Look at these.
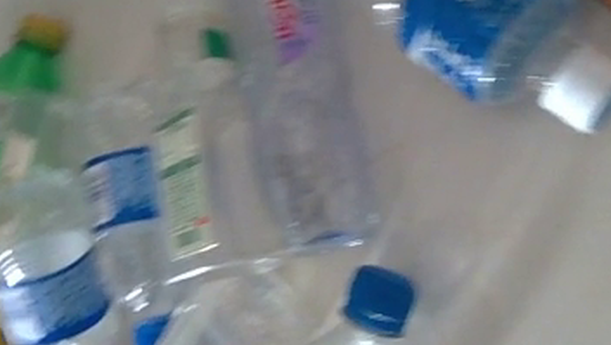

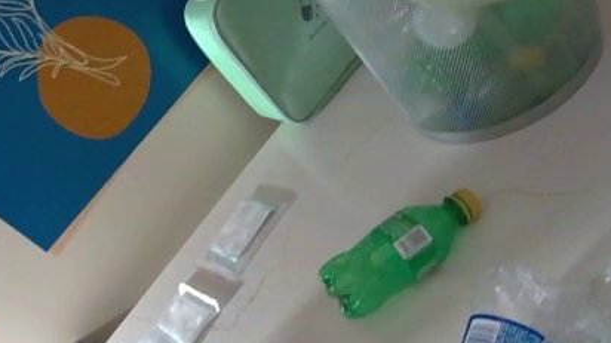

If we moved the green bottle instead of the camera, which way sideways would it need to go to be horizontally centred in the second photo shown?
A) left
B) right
A

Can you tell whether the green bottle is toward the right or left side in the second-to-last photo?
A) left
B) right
A

